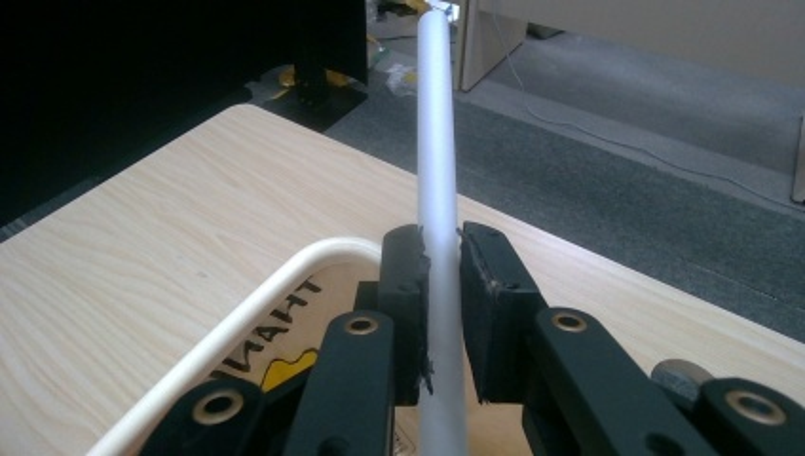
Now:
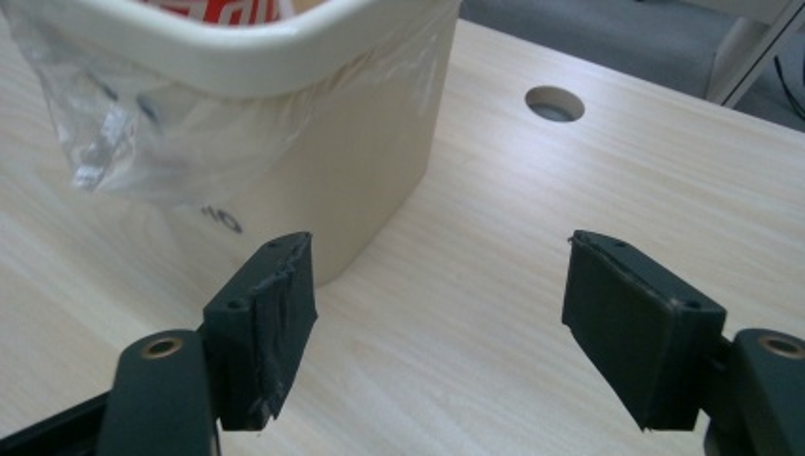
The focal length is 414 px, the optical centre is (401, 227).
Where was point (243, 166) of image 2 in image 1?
out of view
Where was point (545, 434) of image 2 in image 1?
out of view
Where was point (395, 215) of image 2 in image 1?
out of view
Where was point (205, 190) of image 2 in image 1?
out of view
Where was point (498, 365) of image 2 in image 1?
out of view
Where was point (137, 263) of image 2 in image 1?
out of view
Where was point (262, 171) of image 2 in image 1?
out of view
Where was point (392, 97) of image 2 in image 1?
out of view
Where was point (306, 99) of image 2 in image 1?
out of view
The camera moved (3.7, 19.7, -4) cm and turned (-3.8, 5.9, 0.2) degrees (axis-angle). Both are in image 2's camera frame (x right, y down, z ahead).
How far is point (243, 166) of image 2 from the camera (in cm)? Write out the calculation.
Match in image 1: out of view, so can't triangulate
Depth ≈ 14.0 cm
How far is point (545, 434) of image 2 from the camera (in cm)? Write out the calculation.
Match in image 1: out of view, so can't triangulate
Depth ≈ 19.1 cm
